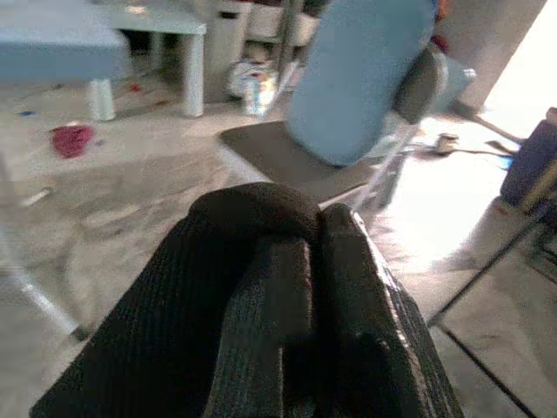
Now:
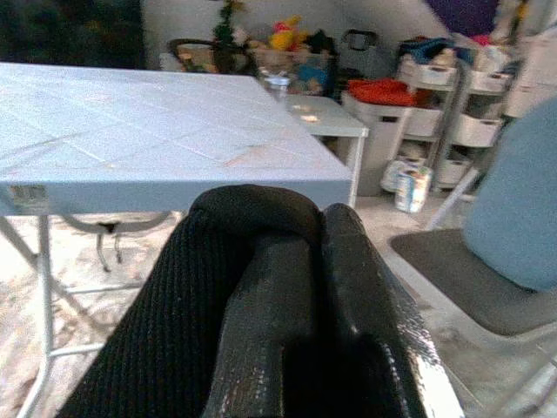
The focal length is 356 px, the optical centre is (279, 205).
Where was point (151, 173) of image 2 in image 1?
out of view
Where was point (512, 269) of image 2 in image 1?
[324, 150]
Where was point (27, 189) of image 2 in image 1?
out of view
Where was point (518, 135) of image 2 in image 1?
[326, 24]
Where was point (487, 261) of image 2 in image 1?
[306, 146]
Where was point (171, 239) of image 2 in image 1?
on the gripper
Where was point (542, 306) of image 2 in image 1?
[345, 179]
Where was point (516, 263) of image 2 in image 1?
[327, 144]
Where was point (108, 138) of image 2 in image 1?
out of view
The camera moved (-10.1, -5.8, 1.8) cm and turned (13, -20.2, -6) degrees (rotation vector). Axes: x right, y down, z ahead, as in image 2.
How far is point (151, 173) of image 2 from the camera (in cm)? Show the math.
Same point in image 1: out of view, so can't triangulate
Estimated depth ≈ 40.3 cm
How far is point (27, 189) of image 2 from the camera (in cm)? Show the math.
Same point in image 1: out of view, so can't triangulate
Estimated depth ≈ 36.0 cm
